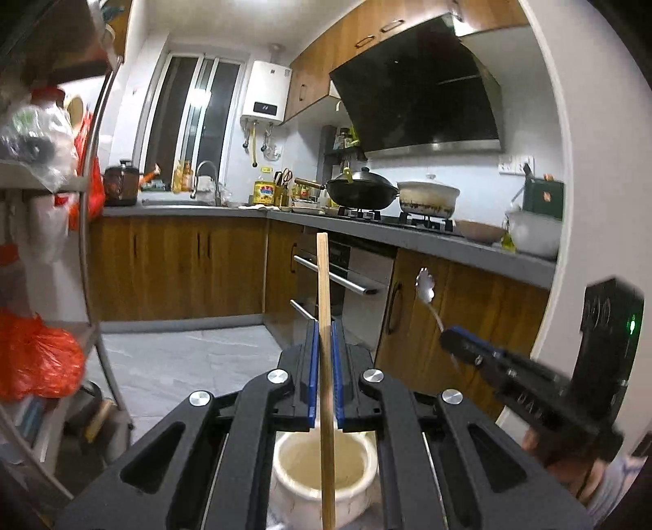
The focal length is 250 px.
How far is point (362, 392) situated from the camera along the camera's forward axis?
0.249 feet

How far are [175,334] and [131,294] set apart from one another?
0.381 meters

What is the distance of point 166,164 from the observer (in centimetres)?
161.9

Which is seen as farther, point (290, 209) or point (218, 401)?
point (290, 209)

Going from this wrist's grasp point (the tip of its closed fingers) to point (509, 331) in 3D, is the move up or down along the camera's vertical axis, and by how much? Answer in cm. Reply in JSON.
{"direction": "down", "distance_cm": 8.9}

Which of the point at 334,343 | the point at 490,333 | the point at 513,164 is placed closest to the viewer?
the point at 334,343

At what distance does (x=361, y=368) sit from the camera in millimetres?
88

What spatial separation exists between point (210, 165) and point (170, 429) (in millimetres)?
2047

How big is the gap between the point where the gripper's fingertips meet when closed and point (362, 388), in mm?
55

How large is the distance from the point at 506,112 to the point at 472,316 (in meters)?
0.930

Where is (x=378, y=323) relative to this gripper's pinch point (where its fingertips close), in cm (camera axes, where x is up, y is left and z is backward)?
(-12.7, -16.3, -58.3)

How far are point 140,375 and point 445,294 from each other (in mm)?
1321

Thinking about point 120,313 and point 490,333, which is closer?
point 490,333

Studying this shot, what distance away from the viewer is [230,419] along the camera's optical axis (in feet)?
0.209

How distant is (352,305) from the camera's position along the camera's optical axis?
823mm

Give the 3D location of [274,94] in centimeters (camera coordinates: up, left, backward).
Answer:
(138.8, 39.1, -164.3)

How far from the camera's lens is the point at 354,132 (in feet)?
4.856

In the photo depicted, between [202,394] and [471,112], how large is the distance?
1153 millimetres

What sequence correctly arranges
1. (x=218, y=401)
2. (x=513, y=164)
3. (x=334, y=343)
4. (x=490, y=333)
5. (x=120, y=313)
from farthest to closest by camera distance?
(x=120, y=313) → (x=513, y=164) → (x=490, y=333) → (x=334, y=343) → (x=218, y=401)

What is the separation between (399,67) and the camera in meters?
0.844

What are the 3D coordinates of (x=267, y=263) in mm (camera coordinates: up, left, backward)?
(24, 354, -1564)

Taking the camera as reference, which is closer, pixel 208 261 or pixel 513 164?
pixel 513 164

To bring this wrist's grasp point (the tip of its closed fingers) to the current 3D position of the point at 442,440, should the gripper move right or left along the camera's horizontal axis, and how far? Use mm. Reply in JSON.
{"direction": "right", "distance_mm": 36}

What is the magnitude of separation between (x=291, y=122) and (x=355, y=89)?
0.819 metres

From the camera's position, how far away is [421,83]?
82.5cm

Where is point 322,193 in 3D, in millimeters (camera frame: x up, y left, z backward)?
(547, 1, -1785)

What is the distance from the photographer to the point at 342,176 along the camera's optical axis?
1098 mm
